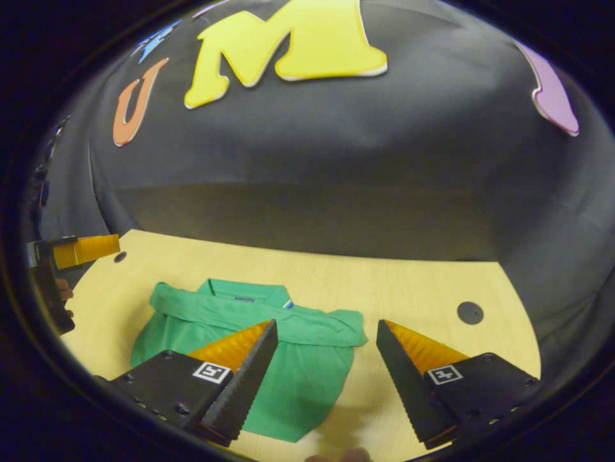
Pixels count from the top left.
The estimated depth of the table at (416, 289) from the camera is thirty centimetres.
The 3D distance between the spot at (182, 119) and the table at (416, 289) comes to fifty-five centimetres.
In camera coordinates, the spot at (196, 226) has a depth of forty-two centimetres.
The camera is separated from the spot at (180, 225) by forty-four centimetres.
The spot at (195, 124) lies at a distance from the spot at (196, 226) of about twenty-five centimetres.
By my estimate, the spot at (195, 124) is twenty-seven centimetres from the camera.
